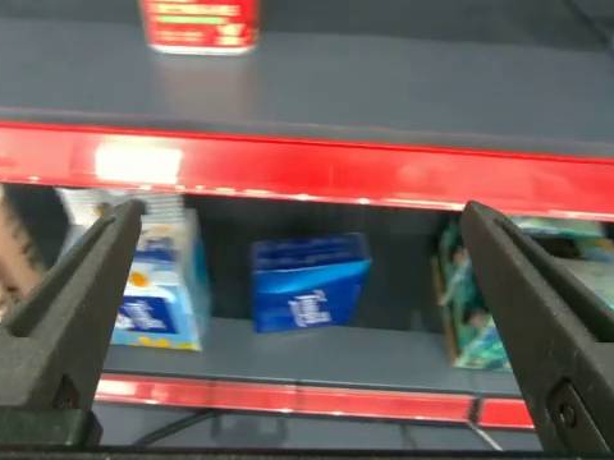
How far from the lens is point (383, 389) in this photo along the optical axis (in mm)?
588

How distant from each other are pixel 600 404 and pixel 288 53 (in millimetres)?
313

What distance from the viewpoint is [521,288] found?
10.3 cm

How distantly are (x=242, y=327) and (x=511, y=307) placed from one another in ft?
1.797

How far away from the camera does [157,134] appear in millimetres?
259

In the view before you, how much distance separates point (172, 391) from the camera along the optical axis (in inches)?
22.35

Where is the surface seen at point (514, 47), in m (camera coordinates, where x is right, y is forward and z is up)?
(0.168, 0.360, 0.148)

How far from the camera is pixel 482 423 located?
60.7 centimetres

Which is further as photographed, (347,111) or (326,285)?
(326,285)

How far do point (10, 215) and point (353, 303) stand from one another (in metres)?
0.494

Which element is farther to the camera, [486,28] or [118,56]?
[486,28]

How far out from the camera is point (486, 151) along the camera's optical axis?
273 mm

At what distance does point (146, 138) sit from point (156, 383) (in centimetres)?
42.0

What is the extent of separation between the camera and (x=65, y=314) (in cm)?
8.0

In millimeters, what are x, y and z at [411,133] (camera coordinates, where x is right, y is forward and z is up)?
(64, 271, 60)

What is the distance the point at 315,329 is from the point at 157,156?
0.431 m

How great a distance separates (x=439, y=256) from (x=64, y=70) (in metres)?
0.585

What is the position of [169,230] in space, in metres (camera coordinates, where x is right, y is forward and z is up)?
(-0.157, 0.471, -0.001)

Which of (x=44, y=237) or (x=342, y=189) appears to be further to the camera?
(x=44, y=237)

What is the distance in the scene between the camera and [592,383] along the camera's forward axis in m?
0.079

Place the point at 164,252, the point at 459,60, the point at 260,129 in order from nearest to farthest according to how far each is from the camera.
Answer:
the point at 260,129, the point at 459,60, the point at 164,252

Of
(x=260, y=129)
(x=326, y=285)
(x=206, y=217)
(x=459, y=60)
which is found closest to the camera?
(x=260, y=129)

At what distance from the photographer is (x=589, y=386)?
0.263 feet
